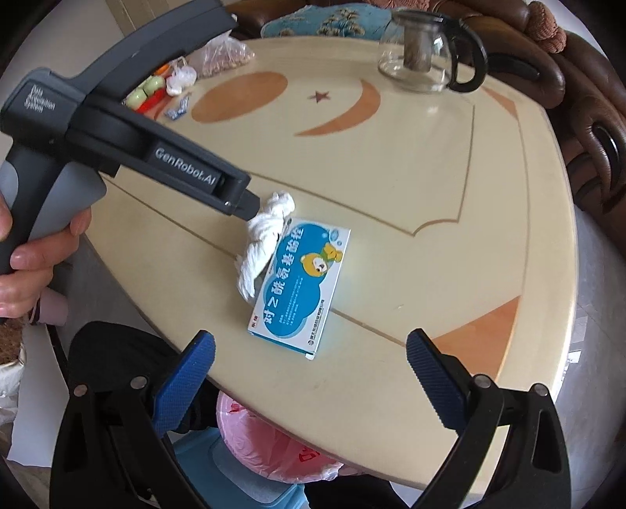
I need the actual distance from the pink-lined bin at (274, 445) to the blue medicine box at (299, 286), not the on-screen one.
17.2in
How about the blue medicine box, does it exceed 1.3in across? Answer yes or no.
yes
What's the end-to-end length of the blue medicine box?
4.3in
